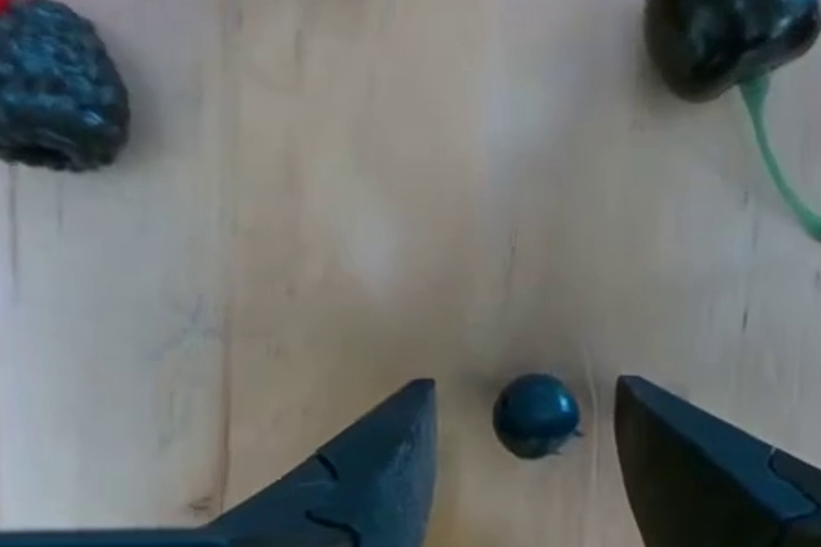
Operator: After rotating the frame by 180°, which direction from the blackberry, right or left, would you look to find the dark cherry seen at (732, 28)? Return JSON.
Robot: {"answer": "left"}
Operator: In image pixel coordinates, with x growing rightward, does the dark cherry seen at (732, 28) have a larger x value than the blackberry? Return JSON.
Robot: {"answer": "yes"}
